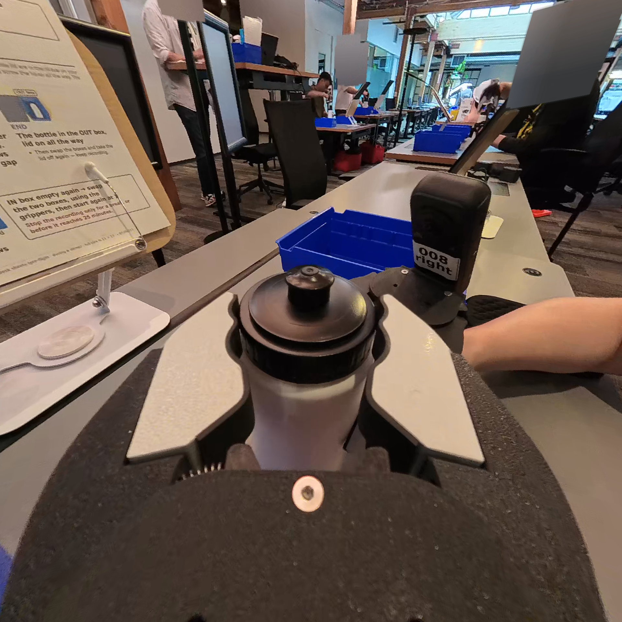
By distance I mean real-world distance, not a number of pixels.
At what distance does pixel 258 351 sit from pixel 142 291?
1.541 feet

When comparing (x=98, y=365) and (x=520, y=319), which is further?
(x=98, y=365)

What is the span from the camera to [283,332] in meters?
0.10

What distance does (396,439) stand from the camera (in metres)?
0.07

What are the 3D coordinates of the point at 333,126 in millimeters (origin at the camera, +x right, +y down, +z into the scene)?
(341, -2758, 3901)

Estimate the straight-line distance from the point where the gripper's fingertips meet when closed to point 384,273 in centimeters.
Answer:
11.3

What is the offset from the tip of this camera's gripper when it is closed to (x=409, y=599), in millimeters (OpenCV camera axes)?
(15, 50, -106)

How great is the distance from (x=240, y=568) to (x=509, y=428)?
0.07 meters

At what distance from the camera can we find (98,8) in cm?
189.3

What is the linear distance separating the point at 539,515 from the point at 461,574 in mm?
23

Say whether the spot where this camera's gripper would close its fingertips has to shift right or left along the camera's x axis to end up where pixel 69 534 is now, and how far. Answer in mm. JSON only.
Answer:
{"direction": "left", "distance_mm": 42}

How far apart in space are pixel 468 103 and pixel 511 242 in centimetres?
333.9

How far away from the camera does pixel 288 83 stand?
7.683 feet

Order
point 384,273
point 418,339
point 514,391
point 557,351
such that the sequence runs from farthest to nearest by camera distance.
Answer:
point 514,391
point 557,351
point 384,273
point 418,339

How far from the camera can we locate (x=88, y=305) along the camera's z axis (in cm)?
42.8

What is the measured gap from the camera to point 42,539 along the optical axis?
46 millimetres

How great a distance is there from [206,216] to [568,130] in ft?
9.56

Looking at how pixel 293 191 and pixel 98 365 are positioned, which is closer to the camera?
pixel 98 365

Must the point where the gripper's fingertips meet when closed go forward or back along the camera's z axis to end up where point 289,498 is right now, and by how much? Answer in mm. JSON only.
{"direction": "back", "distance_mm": 95}

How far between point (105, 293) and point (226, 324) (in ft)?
1.32

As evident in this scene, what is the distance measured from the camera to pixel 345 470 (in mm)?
170

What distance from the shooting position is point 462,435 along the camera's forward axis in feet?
0.21

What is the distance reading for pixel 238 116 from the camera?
3.006ft

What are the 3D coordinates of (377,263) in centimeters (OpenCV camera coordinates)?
(14.3, -10.3, 56.3)

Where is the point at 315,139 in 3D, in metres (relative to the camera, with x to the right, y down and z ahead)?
(0.023, -0.962, 1.466)

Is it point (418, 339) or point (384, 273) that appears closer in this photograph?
point (418, 339)

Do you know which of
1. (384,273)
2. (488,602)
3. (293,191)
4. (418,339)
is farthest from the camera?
(293,191)
